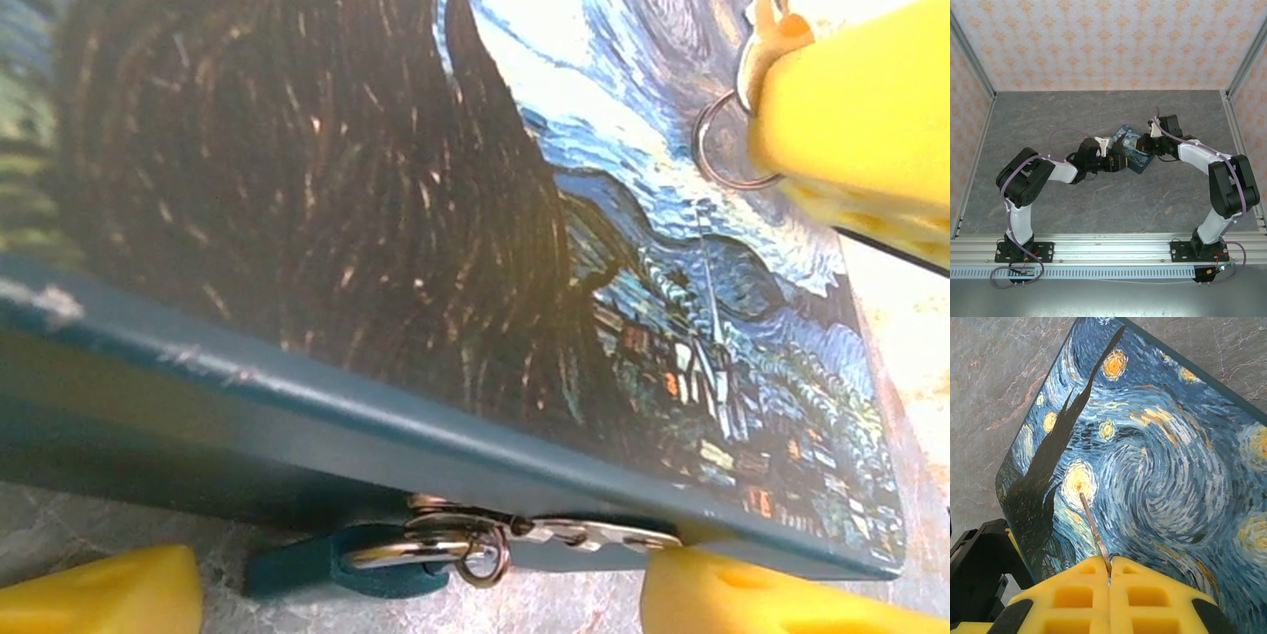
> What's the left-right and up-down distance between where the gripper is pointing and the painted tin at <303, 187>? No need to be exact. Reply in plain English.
About 9 millimetres to the left and 61 millimetres up.
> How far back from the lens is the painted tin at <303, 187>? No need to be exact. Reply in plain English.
It's about 49 millimetres away.
